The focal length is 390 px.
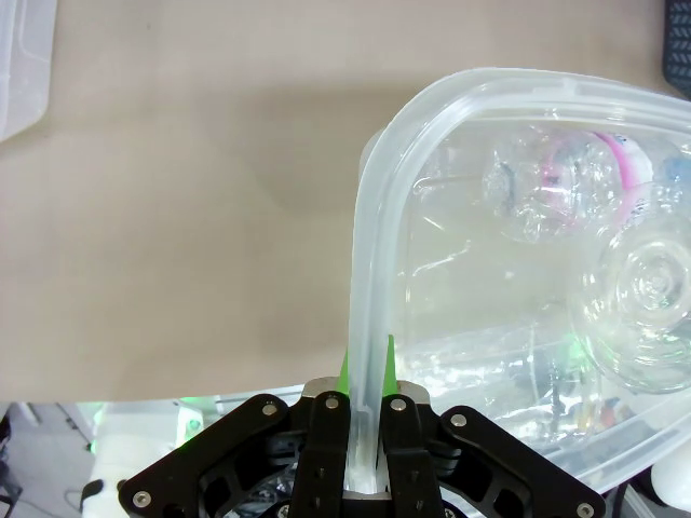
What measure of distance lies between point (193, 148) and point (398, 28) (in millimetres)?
181

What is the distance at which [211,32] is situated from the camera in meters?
0.236

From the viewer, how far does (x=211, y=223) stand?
29.7 centimetres

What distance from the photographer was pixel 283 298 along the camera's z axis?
0.337m

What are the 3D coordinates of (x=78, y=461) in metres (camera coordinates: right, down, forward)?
(-1.387, 1.020, 1.508)

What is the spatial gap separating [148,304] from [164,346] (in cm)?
4.6

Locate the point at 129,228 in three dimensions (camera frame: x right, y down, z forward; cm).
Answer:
(-17.5, -3.0, 28.3)

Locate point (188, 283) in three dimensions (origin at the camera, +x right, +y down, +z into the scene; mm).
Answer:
(-133, 16, 313)

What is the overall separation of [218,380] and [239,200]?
182 mm

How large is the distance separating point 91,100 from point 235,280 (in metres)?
0.191

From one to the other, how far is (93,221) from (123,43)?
0.144 metres

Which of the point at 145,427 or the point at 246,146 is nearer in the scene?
the point at 246,146

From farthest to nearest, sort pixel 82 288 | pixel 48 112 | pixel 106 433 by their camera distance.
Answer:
pixel 106 433 > pixel 82 288 > pixel 48 112

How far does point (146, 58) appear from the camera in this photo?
0.233m

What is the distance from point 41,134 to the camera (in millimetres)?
234

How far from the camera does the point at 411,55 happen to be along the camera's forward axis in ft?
0.889

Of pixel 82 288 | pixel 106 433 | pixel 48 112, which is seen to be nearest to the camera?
pixel 48 112

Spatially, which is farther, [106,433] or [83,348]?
[106,433]

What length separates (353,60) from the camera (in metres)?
0.266

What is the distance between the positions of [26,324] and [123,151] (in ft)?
0.690

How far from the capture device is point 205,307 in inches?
12.81

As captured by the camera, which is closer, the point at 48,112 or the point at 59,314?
the point at 48,112

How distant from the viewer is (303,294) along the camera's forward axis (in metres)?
0.338
